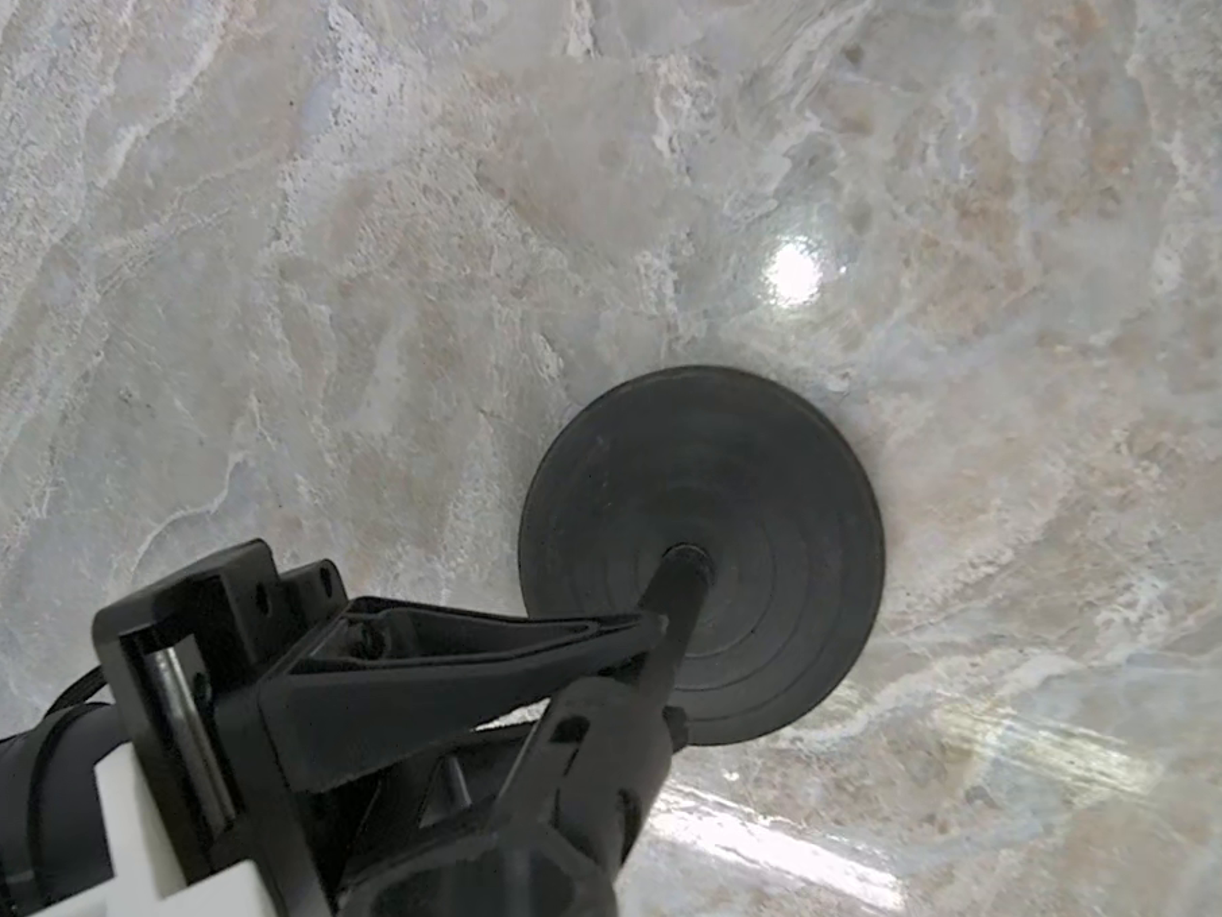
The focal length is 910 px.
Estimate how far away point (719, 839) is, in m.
0.313
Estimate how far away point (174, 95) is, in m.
0.321
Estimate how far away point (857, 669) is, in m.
0.291
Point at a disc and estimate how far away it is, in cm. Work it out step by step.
Position in the image: (697, 459)
Edge pixels: (566, 426), (857, 655)
Size in pixels = √((857 - 566)² + (655 - 426)²) = 370 px
Real size ≈ 11.4 cm
Depth = focal length · real size / size in pixels = 910 · 11.4 / 370 = 28.0 cm
